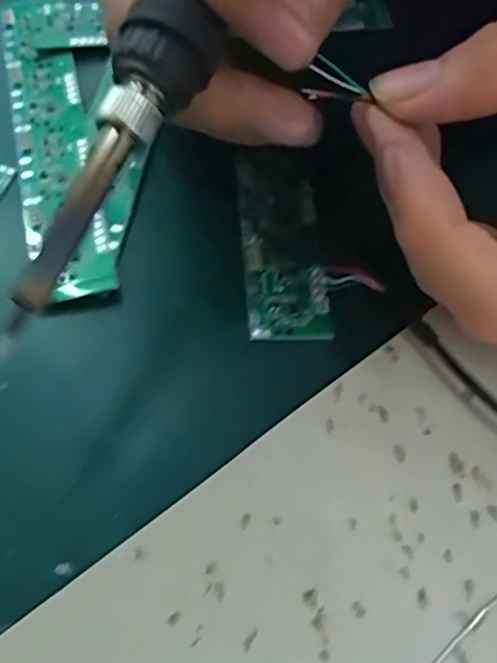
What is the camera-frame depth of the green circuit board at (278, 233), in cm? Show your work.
Edges: (273, 149), (292, 341)
True size across the line of sight ≈ 6.3 cm
Size in pixels = √((292 − 273)² + (341 − 149)²) = 193 px
Focal length ≈ 630 px
Distance = focal length × true size / size in pixels = 630 × 6.3 / 193 = 20.6 cm
